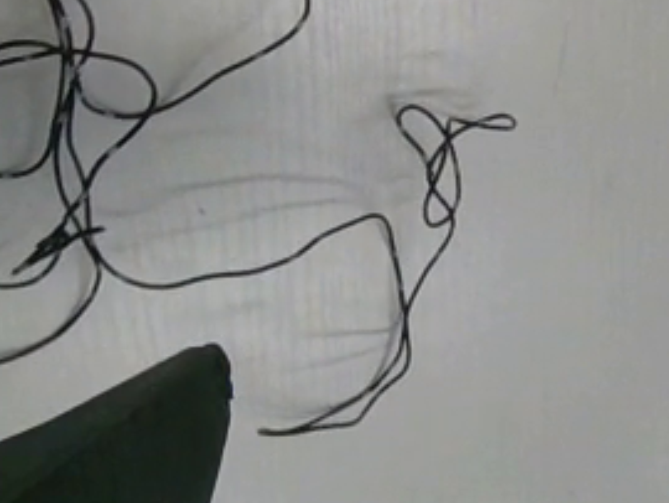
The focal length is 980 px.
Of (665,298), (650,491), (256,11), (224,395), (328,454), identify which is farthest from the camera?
(650,491)

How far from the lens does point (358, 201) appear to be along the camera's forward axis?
312mm

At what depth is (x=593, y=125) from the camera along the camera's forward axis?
0.33 m

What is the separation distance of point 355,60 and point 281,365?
100 millimetres

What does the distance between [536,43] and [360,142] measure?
0.07 metres

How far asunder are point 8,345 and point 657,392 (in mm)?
233

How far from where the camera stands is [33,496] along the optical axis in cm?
9.7

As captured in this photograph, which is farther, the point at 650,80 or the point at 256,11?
the point at 650,80

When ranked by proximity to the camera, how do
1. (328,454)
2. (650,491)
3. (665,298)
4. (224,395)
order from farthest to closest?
1. (650,491)
2. (665,298)
3. (328,454)
4. (224,395)

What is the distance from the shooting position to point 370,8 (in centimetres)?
29.3

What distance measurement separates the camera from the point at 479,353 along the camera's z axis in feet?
1.12

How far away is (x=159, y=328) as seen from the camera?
30.7 centimetres

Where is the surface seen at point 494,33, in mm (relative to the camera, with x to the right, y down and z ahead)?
(51, -69, 306)

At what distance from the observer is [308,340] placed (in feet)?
1.06

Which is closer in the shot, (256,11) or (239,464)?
(256,11)

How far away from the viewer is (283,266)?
31.2cm

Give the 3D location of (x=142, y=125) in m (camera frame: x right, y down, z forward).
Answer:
(-0.052, -0.035, 0.286)

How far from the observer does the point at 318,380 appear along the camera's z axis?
0.33m

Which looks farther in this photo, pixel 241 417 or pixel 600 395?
pixel 600 395

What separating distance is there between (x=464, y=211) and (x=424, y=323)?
4.1 cm

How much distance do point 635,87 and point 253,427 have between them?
6.79 inches

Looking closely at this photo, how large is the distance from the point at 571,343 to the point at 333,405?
0.09 m

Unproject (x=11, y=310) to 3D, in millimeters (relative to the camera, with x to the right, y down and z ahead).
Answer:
(-89, 17, 293)
